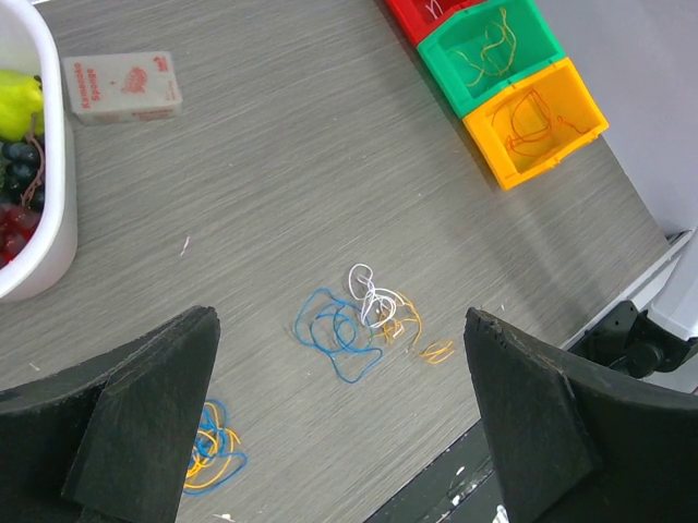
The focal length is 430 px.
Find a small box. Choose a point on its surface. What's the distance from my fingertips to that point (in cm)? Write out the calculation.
Where the fingertips would meet: at (340, 316), depth ≈ 14.9 cm
Small box: at (120, 85), depth ≈ 46.9 cm
Forward = object depth - fingertip depth = 46.9 - 14.9 = 32.0 cm
Right of the fingertips ≈ -25.1 cm
Down from the fingertips ≈ -21.6 cm
Total distance = sqrt(forward^2 + right^2 + down^2) = sqrt(32.0^2 + (-25.1)^2 + (-21.6)^2) = 46.0 cm
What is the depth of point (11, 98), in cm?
38.7
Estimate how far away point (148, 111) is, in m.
0.480
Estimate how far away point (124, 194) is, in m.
0.474
